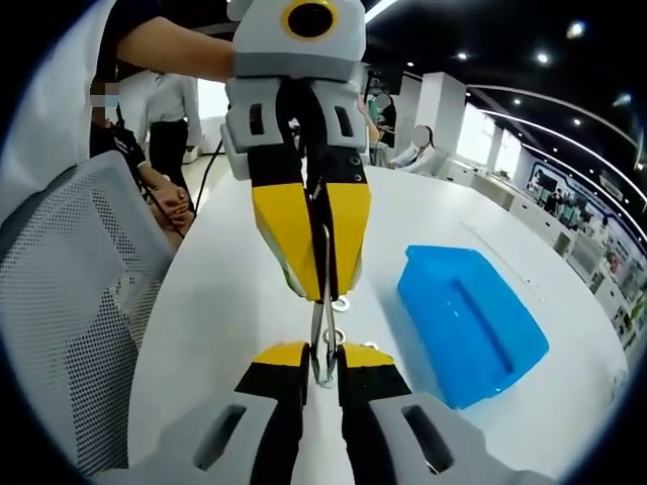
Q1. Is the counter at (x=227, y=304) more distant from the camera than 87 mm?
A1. yes

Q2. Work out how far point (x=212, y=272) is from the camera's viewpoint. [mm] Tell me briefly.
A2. The camera is separated from point (x=212, y=272) by 209 mm.

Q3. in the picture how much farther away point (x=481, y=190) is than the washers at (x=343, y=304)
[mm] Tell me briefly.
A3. Depth-wise, point (x=481, y=190) exceeds the washers at (x=343, y=304) by 2173 mm.

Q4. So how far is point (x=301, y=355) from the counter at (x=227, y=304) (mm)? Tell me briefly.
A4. The 3D distance between point (x=301, y=355) and the counter at (x=227, y=304) comes to 120 mm.

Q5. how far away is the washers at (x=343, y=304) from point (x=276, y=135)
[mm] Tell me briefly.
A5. Straight-line distance, point (x=276, y=135) to the washers at (x=343, y=304): 163 mm.

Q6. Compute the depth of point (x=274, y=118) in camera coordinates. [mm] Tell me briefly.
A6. The z-distance from the camera to point (x=274, y=118) is 89 mm.

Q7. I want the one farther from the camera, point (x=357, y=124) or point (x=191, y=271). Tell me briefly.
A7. Of point (x=357, y=124) and point (x=191, y=271), the one with the larger depth is point (x=191, y=271).

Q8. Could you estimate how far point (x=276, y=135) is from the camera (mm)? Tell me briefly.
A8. The camera sees point (x=276, y=135) at a depth of 86 mm.

